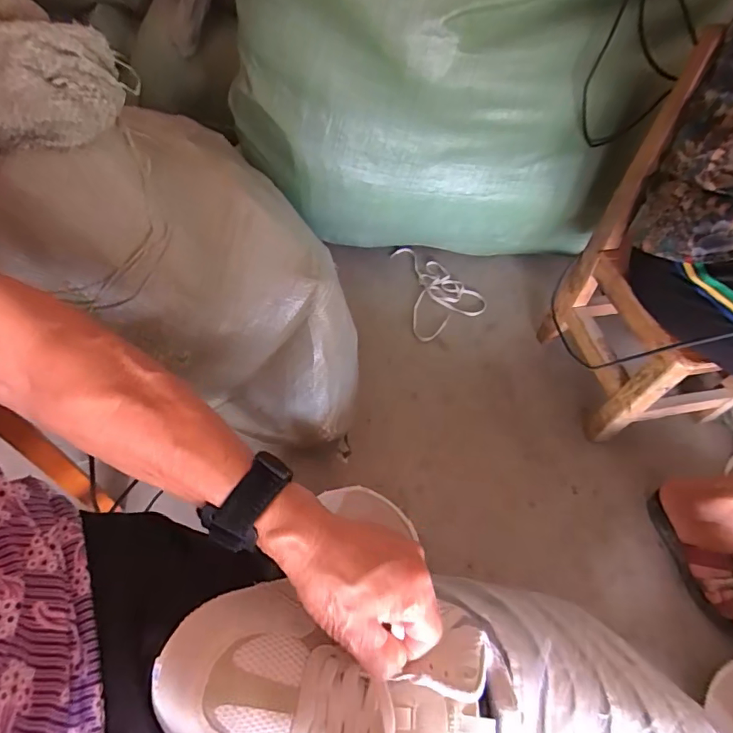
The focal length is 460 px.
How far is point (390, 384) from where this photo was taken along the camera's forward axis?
926 millimetres

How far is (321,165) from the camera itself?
33.54 inches

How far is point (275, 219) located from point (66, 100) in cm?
27.3

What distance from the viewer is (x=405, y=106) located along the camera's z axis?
760mm

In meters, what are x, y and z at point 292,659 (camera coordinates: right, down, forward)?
(-0.045, 0.181, 0.284)

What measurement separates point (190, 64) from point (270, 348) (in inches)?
38.92

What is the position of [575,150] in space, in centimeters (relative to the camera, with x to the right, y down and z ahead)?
(37.9, -39.3, 83.8)

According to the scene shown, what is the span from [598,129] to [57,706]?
0.99 metres

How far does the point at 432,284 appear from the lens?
3.503 feet

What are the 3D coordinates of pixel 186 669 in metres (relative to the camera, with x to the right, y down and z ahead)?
(-0.104, 0.175, 0.266)

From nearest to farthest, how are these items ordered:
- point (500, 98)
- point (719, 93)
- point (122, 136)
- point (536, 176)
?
point (122, 136), point (719, 93), point (500, 98), point (536, 176)

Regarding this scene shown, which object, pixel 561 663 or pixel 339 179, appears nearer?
pixel 561 663

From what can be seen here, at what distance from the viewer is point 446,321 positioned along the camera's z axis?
39.88 inches

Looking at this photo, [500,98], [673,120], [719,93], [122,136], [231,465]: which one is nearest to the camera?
[231,465]

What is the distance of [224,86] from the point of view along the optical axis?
3.694 feet

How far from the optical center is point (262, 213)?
1.885 feet

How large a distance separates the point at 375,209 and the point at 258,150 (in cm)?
25.4

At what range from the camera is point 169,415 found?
0.26 meters

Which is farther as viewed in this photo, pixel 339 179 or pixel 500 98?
pixel 339 179

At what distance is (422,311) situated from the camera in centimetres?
102.6

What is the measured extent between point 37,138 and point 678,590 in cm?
96.7

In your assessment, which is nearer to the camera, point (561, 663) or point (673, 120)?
point (561, 663)

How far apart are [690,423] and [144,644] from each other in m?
0.96
